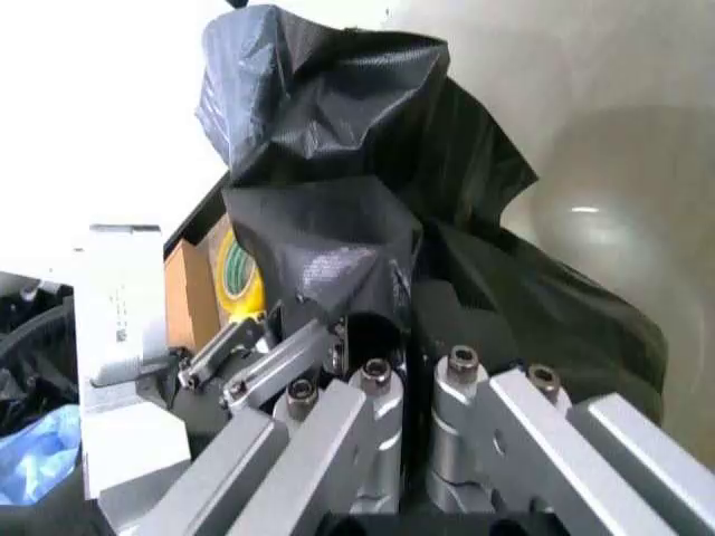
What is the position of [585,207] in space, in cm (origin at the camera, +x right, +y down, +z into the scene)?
(23.7, -4.9, 36.9)

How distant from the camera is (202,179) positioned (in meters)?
0.64

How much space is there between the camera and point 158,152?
0.58 metres

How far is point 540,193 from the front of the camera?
1.297ft

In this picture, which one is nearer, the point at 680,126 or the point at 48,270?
the point at 680,126

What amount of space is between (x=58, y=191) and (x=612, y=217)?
0.77 meters

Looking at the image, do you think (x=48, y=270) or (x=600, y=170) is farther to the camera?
(x=48, y=270)

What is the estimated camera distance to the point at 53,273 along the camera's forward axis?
0.71 meters

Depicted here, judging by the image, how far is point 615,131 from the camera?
36.0cm

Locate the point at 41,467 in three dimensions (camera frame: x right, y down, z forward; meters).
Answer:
(-0.511, 0.241, 0.587)

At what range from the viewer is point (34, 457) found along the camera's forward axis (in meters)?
0.59

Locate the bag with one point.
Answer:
[324, 133]

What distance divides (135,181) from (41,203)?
147mm

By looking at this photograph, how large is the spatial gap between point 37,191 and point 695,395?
842 mm

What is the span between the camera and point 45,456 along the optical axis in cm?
59.3

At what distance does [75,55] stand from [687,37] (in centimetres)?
66.0

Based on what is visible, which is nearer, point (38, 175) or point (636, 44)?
point (636, 44)

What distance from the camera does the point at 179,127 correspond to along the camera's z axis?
55.5cm
